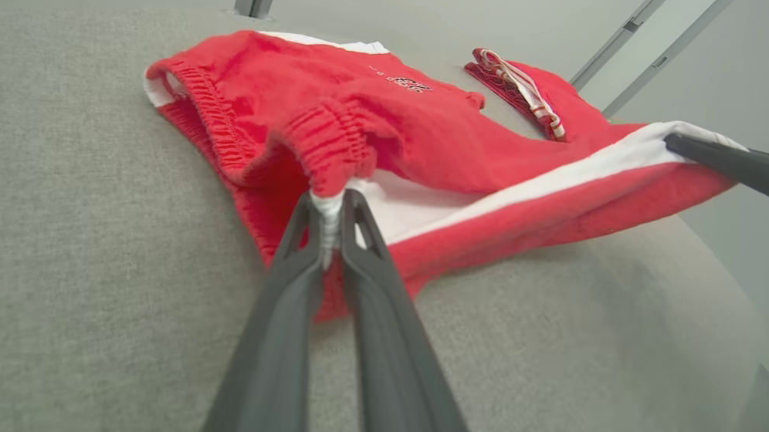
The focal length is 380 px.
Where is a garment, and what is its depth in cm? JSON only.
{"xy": [260, 97], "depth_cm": 20.6}
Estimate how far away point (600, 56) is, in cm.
113.4
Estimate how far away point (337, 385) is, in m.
0.16
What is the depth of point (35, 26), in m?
0.24
